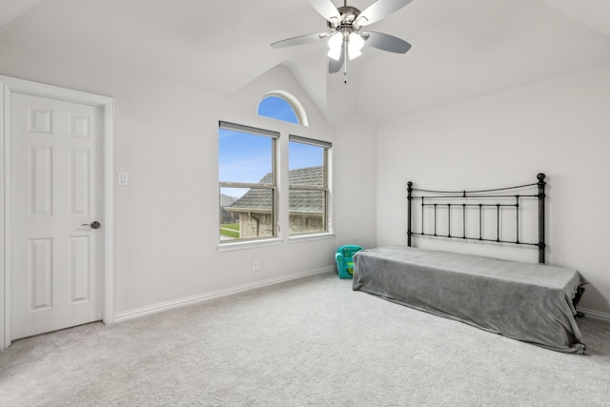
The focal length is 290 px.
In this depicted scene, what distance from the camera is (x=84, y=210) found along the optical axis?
2.59 meters

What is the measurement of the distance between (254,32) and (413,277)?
2.88 metres

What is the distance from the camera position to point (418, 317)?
278 cm

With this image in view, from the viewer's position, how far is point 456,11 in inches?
109

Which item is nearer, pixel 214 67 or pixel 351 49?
pixel 351 49

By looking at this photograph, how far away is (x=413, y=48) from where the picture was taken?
3354 mm

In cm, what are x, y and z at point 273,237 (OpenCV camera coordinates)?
(-43, 46, 389)

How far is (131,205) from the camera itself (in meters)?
2.74

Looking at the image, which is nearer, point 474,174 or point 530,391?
point 530,391

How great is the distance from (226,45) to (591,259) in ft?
13.4

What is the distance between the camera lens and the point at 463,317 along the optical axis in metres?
2.70

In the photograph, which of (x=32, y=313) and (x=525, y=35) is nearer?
(x=32, y=313)

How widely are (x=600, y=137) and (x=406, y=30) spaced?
2151 millimetres

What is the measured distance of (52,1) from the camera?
2.10 metres

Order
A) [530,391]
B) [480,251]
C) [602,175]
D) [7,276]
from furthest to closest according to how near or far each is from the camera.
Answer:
[480,251] > [602,175] > [7,276] > [530,391]

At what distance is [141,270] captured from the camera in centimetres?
281

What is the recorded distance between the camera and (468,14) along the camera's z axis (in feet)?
9.15

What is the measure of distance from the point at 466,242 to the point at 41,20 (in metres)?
4.73

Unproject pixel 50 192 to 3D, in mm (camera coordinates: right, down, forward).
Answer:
(-2115, -95, 2432)

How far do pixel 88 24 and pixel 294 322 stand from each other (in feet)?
9.65

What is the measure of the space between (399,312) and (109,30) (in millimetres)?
3566

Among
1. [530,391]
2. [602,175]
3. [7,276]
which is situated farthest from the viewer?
[602,175]

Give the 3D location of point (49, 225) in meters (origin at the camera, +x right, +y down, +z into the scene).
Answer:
(-2.13, 0.18, 2.43)
